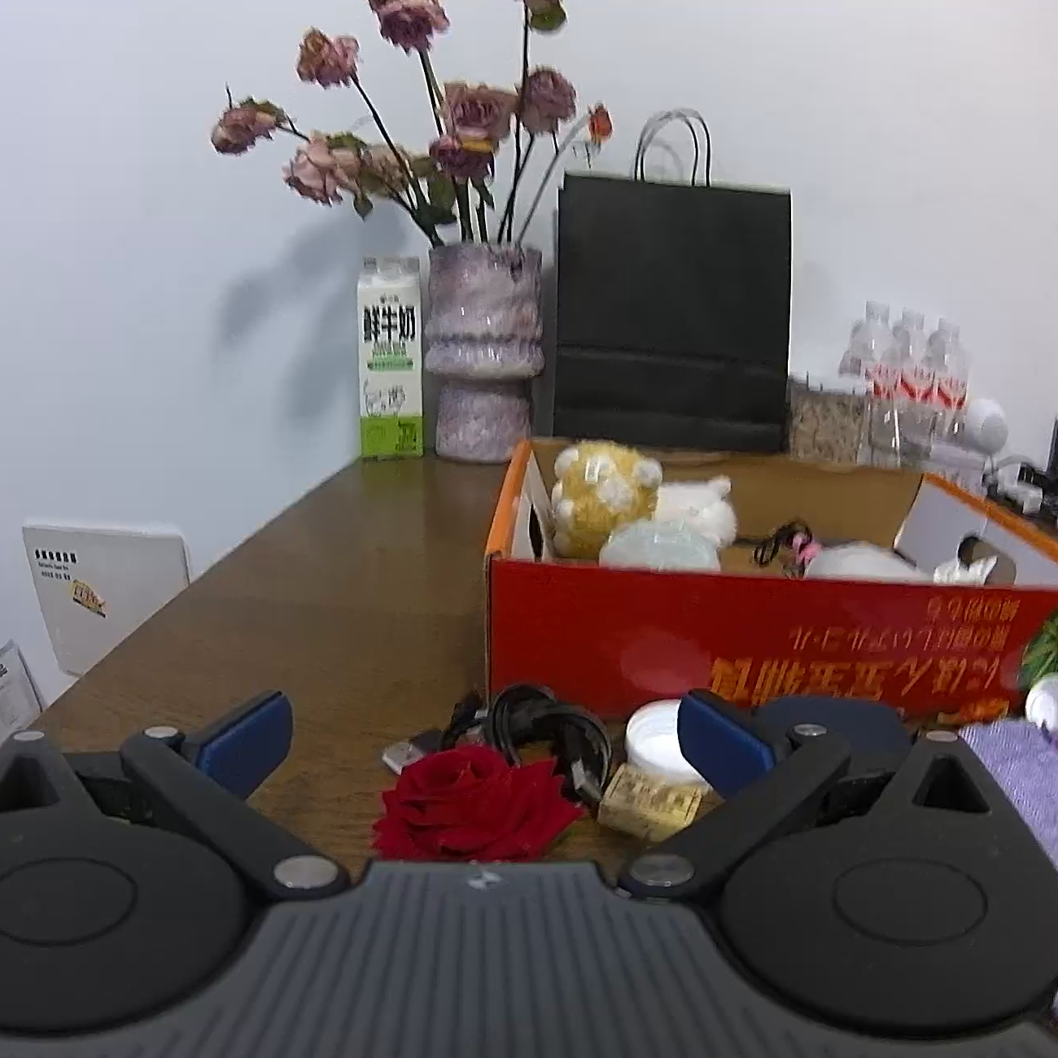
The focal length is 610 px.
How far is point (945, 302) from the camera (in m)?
0.612
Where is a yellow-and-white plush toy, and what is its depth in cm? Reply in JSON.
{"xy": [605, 487], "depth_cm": 31.9}
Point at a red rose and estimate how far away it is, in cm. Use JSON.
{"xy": [461, 802], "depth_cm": 16.0}
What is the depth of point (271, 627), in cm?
32.1
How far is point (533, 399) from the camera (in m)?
0.706
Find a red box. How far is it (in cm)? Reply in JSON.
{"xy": [614, 640], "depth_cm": 22.4}
